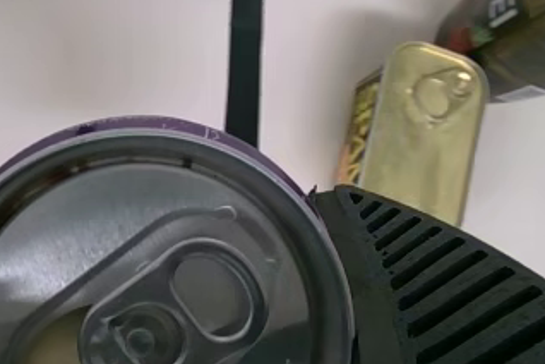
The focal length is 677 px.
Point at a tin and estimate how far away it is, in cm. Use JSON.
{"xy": [418, 149], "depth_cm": 33.4}
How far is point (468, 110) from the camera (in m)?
0.339
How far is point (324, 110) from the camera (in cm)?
37.9
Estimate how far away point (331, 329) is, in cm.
8.4
